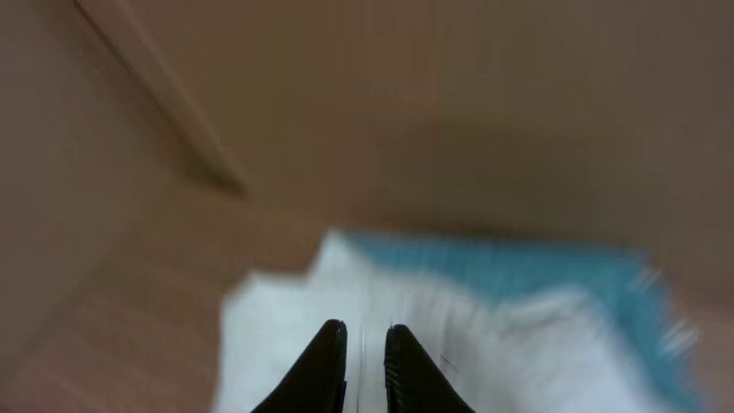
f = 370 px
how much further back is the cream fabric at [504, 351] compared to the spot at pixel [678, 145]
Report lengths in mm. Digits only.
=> 38
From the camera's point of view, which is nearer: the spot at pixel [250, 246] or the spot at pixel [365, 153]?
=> spot at pixel [365, 153]
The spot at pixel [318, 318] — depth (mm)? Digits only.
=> 287
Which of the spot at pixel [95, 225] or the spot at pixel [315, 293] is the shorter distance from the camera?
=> spot at pixel [315, 293]
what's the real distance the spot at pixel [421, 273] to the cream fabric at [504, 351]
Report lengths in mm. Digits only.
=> 76
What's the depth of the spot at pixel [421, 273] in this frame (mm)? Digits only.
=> 278
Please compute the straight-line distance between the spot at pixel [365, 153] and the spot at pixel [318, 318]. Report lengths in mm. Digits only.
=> 134
